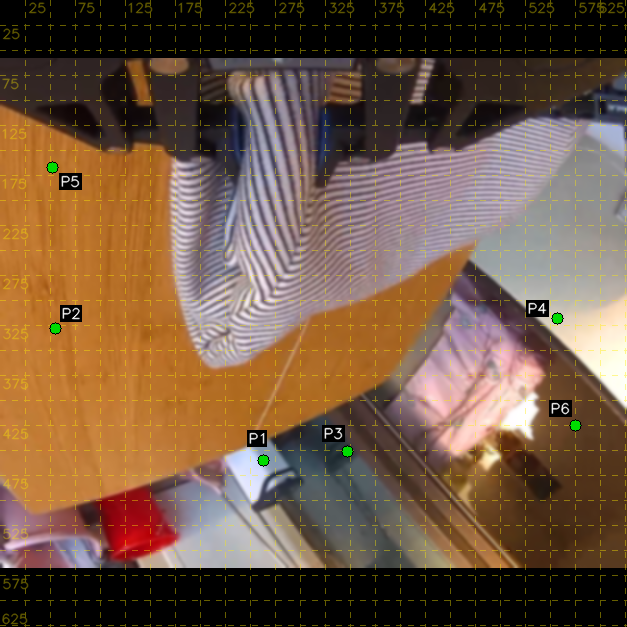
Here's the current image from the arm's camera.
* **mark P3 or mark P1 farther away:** mark P3
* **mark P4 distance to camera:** 29.3 inches
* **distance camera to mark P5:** 4.4 inches
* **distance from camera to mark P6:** 116.0 inches
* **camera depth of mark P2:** 6.4 inches
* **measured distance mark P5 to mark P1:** 61.1 inches
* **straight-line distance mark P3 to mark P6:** 105.7 inches
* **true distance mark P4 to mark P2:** 35.4 inches
